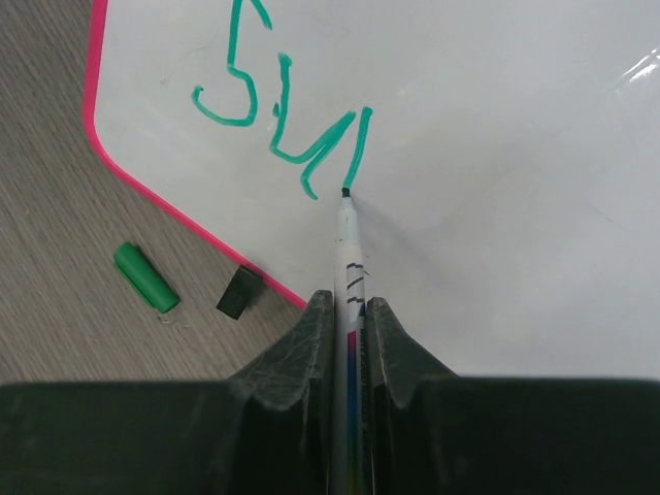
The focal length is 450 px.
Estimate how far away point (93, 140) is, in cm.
21.5
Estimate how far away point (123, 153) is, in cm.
21.2
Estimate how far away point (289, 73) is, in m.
0.16
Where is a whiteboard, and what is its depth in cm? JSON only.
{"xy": [576, 190], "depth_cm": 14.6}
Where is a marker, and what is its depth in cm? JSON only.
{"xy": [349, 474], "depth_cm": 9.2}
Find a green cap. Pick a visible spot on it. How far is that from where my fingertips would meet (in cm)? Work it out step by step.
Where the fingertips would meet: at (351, 307), depth: about 14.9 cm
Green cap: at (130, 262), depth: about 23.6 cm
Forward = object depth - fingertip depth = 23.6 - 14.9 = 8.7 cm
Right of the fingertips: about -11.9 cm
Down from the fingertips: about -1.3 cm
Straight-line distance = sqrt(forward^2 + right^2 + down^2) = sqrt(8.7^2 + (-11.9)^2 + (-1.3)^2) = 14.8 cm
